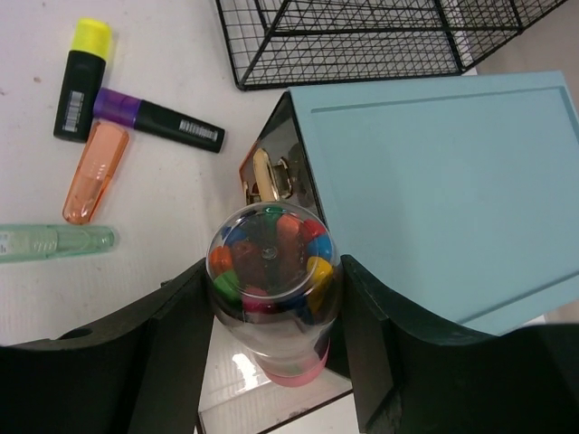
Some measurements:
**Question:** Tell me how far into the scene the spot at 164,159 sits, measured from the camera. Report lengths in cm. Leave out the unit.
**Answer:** 30.6

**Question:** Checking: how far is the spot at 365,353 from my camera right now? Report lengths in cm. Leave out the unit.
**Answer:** 9.9

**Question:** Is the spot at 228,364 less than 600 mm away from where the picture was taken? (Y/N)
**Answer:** Y

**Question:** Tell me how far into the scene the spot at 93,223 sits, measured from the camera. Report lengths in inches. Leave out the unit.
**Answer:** 10.9

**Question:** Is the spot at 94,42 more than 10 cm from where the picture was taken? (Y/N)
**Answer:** Y

